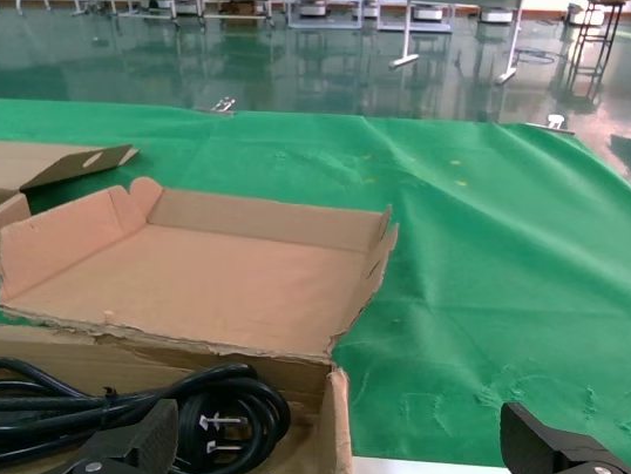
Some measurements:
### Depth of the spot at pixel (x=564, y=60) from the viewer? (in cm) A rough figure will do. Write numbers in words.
Three hundred forty-six centimetres

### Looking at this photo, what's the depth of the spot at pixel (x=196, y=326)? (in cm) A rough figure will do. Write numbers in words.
Thirty centimetres

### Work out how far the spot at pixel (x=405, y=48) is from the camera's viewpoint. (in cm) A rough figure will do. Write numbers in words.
Three hundred forty-seven centimetres

